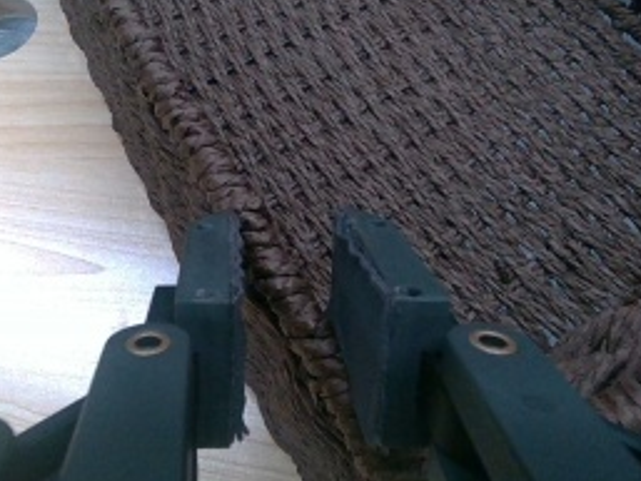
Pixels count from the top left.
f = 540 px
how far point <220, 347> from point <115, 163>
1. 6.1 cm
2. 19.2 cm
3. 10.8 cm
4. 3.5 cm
2. 19.2 cm
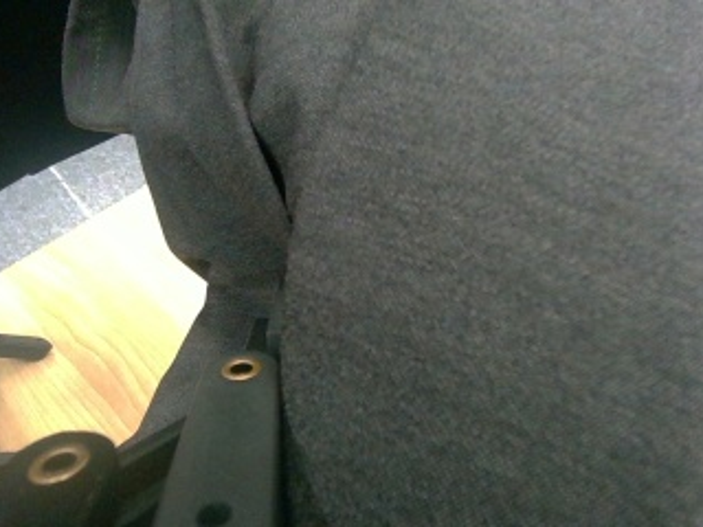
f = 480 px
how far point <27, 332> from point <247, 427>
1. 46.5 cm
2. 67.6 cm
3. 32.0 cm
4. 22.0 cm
1. 46.5 cm
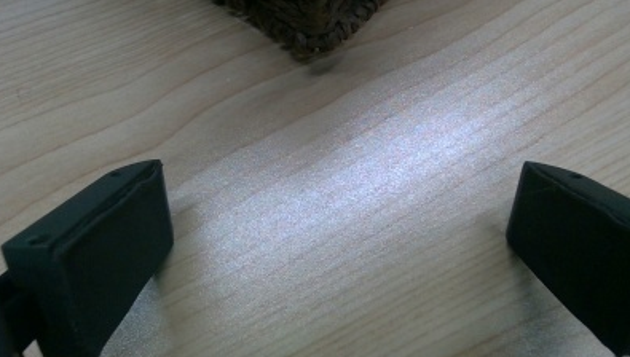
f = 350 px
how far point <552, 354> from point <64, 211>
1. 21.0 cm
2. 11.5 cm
2. 11.5 cm
